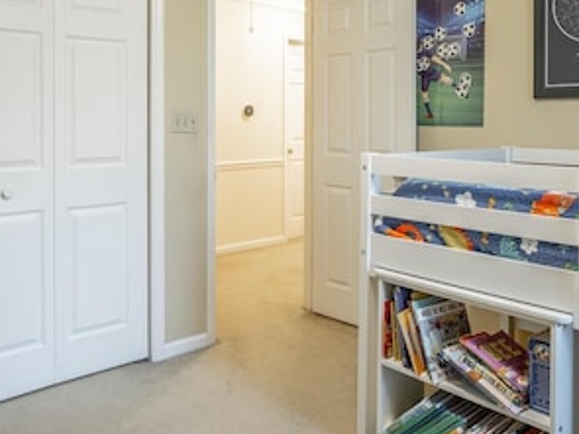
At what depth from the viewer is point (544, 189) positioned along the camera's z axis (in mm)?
1653

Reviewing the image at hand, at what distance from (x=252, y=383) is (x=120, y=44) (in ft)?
5.63

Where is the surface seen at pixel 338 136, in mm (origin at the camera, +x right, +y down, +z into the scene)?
(298, -488, 3490)

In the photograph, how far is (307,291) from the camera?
389cm

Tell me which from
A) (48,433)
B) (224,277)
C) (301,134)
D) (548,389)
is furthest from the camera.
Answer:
(301,134)

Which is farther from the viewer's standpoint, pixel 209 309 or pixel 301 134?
pixel 301 134

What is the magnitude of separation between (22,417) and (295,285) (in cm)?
223

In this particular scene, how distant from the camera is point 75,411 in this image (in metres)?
2.65

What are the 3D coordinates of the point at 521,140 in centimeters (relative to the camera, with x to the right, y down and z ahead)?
(111, -37, 275)

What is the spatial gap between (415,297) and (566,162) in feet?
3.30

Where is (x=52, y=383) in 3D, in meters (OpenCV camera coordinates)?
(-1.07, 0.74, 2.87)

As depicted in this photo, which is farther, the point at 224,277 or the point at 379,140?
the point at 224,277

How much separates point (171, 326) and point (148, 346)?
14cm

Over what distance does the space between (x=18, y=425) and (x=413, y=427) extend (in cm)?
156

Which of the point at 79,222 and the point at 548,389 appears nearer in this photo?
the point at 548,389

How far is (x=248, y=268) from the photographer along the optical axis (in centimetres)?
503

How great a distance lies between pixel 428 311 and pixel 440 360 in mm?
162

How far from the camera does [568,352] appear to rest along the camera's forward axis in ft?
5.49

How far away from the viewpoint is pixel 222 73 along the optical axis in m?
5.33

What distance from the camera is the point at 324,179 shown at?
360 cm

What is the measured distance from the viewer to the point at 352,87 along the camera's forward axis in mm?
3366

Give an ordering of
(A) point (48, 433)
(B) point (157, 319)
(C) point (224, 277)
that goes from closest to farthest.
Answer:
1. (A) point (48, 433)
2. (B) point (157, 319)
3. (C) point (224, 277)

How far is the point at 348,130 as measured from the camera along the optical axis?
3427 mm
